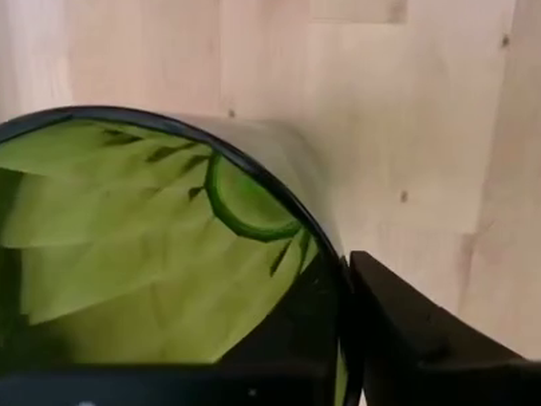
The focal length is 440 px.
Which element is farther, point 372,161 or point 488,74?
point 372,161

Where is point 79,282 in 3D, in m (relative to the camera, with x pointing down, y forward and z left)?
(0.025, 0.144, 0.060)

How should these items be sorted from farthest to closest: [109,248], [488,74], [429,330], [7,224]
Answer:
[488,74]
[109,248]
[7,224]
[429,330]

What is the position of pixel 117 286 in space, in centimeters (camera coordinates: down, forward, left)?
(2.8, 15.1, 5.1)

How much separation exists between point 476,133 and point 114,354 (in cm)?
17.5

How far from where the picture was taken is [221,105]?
0.24 metres

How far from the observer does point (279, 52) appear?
220 millimetres

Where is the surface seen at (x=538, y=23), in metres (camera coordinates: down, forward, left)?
(-0.078, 0.175, -0.116)

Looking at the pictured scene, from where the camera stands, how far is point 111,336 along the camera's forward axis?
0.14 metres

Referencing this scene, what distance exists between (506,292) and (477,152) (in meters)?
0.07

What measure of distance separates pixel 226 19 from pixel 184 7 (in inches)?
1.02

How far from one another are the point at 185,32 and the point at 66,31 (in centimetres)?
8.0

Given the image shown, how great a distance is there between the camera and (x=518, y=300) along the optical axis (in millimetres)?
209

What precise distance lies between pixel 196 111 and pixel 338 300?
19.1cm

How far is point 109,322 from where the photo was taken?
0.475 feet

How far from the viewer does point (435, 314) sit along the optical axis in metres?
0.07

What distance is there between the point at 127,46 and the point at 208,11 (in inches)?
2.15

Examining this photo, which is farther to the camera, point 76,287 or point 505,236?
point 505,236

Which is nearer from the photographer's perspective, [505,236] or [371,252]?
[505,236]

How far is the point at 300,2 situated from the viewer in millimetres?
210

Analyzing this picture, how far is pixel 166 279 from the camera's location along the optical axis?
0.16m

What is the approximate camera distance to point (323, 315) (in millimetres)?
69

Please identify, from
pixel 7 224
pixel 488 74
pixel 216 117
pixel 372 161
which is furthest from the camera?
pixel 216 117
